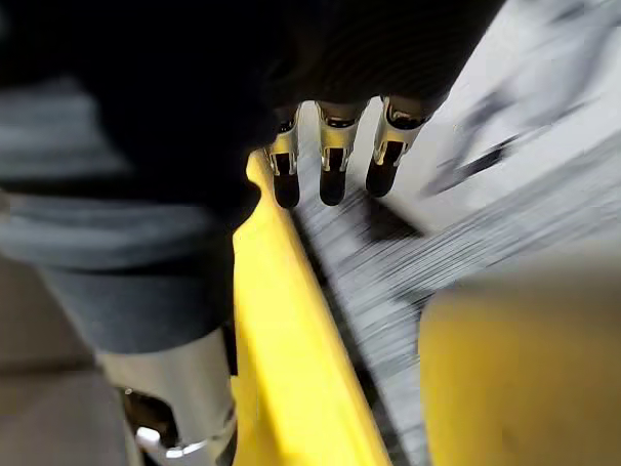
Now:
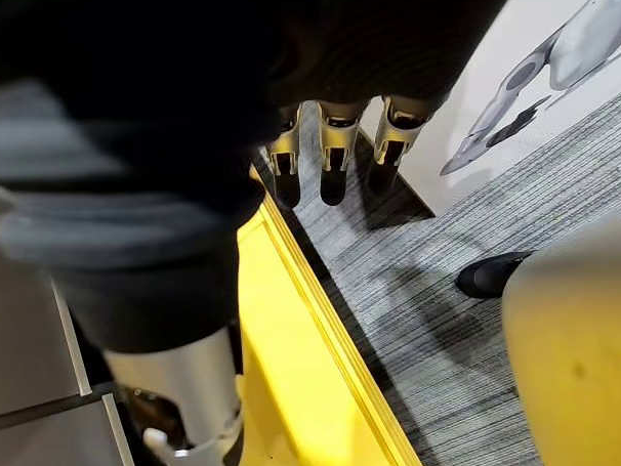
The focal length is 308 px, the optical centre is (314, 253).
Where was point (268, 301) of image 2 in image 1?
[268, 294]
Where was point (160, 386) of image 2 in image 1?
on the gripper
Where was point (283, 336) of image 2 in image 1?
[277, 327]
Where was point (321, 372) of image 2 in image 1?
[306, 362]
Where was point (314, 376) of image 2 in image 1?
[299, 365]
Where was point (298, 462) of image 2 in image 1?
[277, 441]
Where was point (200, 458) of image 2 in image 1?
on the gripper
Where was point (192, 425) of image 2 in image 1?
on the gripper
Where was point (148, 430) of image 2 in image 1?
on the gripper
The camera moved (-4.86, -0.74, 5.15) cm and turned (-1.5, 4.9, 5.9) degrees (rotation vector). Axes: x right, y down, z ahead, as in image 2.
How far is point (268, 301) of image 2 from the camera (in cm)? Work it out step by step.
In image 1: (268, 294)
Lens distortion: small
Without the rotation = (268, 294) rotated by (1.5, -4.9, -5.9) degrees = (245, 292)
Disparity in x = 245 - 268 = -23 px
Pixels from centre = 245 - 314 = -69 px
Depth = (focal length * move right - pixels from centre * move ahead) / disparity = (308 * (-4.86) - (-69) * 5.15) / (-23) = (-1496.88 - (-355.35)) / (-23) = -1141.53 / (-23) = 49.6 cm
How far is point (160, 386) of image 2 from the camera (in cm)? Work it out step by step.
In image 1: it moves with the camera, so can't triangulate
Depth by eye ≈ 7.0 cm
